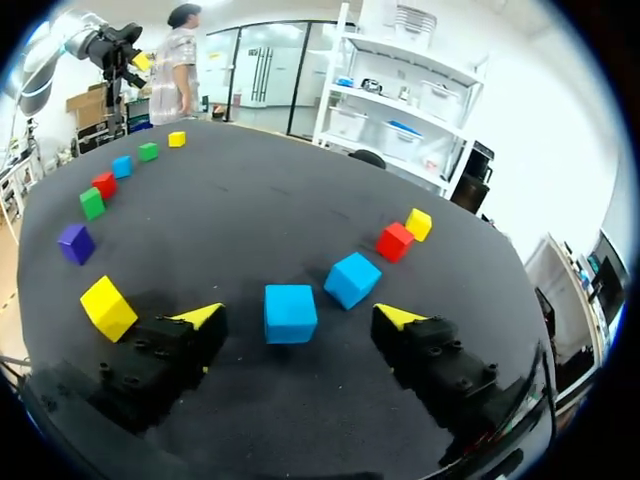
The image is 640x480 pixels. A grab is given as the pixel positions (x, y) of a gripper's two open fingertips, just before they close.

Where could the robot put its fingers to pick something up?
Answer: [[247, 321], [322, 319]]

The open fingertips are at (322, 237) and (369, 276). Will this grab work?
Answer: No

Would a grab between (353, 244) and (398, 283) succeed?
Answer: No

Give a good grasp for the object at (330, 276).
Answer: [[325, 266], [372, 311]]

